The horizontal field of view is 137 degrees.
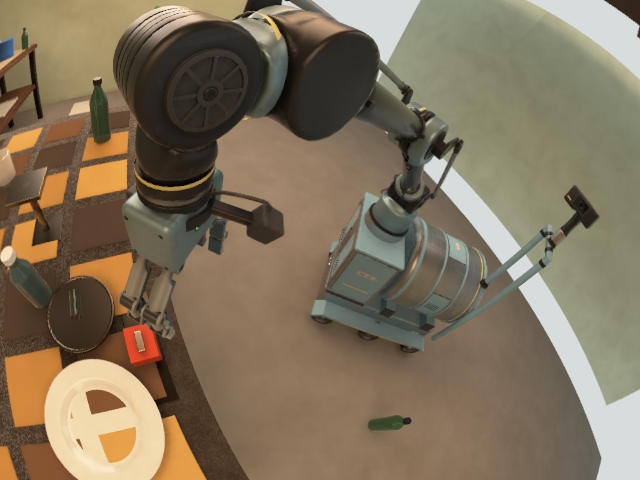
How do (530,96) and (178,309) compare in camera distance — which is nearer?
(178,309)

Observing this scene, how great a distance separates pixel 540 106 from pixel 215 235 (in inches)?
163.81

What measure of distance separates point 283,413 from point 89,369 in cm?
96.1

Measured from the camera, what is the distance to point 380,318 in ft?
4.50

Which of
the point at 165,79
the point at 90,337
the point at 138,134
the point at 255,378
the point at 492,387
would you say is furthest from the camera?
the point at 492,387

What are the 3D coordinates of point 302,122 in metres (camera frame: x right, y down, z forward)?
(-0.012, -0.081, 0.172)

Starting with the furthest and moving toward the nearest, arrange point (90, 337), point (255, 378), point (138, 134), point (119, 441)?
point (255, 378) > point (90, 337) > point (119, 441) > point (138, 134)

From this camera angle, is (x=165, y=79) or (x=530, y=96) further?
(x=530, y=96)

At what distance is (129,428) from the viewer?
12.06 inches

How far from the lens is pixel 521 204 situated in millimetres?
3033

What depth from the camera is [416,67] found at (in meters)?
3.83

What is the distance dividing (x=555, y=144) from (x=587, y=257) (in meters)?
1.57

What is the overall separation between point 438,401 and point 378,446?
1.673ft

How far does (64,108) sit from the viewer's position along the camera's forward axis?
1701 millimetres

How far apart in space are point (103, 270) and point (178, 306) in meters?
0.81

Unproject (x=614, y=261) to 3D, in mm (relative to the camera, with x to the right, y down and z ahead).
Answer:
(3819, 279, 1929)

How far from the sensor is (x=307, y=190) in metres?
2.12

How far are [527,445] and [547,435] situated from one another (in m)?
0.42

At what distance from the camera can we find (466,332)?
1.77 metres

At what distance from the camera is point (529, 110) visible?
101.25 inches

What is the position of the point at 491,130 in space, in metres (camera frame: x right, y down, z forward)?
(2.524, -1.611, 3.145)

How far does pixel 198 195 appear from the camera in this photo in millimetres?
176

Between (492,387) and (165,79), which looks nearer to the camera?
(165,79)
